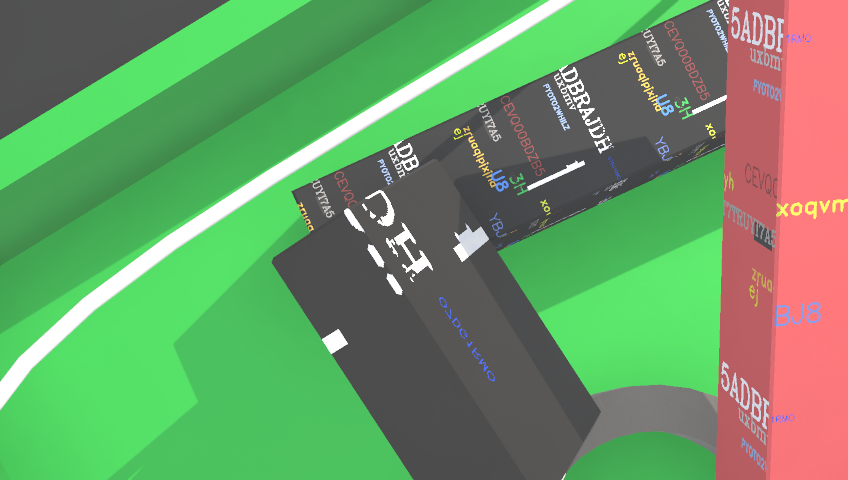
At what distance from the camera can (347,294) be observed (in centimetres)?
34.5

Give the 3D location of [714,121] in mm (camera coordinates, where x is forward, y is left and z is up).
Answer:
(416, -89, 36)

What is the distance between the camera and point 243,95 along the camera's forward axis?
441 millimetres

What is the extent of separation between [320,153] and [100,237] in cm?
14.6

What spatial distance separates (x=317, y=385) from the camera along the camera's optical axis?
0.45 m

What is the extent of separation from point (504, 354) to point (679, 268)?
0.360ft

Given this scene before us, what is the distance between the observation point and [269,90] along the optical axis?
17.84 inches

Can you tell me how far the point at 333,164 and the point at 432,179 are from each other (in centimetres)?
7.7

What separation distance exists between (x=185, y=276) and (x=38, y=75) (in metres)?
0.09

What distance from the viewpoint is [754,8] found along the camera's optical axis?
34.3 cm

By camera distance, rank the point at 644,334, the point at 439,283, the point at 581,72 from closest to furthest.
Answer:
the point at 439,283 < the point at 581,72 < the point at 644,334

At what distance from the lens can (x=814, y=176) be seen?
338 mm

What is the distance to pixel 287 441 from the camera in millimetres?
450

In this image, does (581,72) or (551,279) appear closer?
(581,72)

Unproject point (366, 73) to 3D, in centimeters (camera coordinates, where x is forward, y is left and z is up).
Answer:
(46.5, 2.0, 5.7)

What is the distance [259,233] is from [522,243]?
0.09 m

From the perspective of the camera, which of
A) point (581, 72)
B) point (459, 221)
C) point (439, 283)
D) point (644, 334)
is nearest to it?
point (439, 283)

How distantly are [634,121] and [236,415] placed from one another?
0.16 m

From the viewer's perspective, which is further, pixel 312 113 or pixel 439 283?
pixel 312 113

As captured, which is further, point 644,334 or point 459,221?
point 644,334

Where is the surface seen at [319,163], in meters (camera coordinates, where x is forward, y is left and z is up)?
(0.461, 0.035, 0.026)

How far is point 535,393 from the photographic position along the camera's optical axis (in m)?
0.37

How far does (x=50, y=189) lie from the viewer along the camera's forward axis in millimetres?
414
